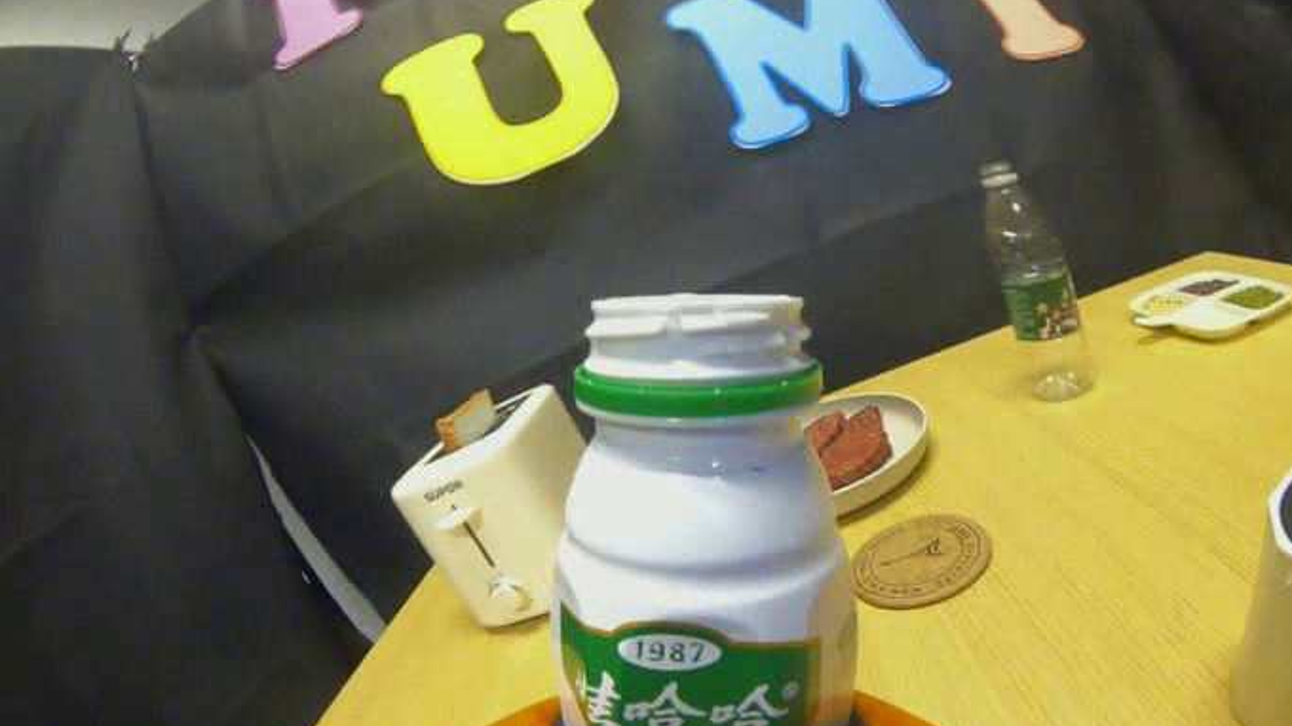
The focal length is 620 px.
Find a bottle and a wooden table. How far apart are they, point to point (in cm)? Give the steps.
Bottle: pixel (702, 603), depth ≈ 8.8 cm
Wooden table: pixel (1135, 603), depth ≈ 22.4 cm
Difference in the image plane ≈ 19.4 cm
Depth difference = 22.4 - 8.8 = 13.6 cm
Distance = √(difference in the image plane² + depth difference²) = √(19.4² + 13.6²) = 23.7 cm
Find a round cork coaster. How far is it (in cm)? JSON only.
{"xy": [920, 559], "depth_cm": 32.9}
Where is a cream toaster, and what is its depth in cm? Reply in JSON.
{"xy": [489, 517], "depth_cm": 42.8}
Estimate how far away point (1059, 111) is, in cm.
65.7
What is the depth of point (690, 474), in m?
0.09
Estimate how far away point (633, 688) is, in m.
0.09
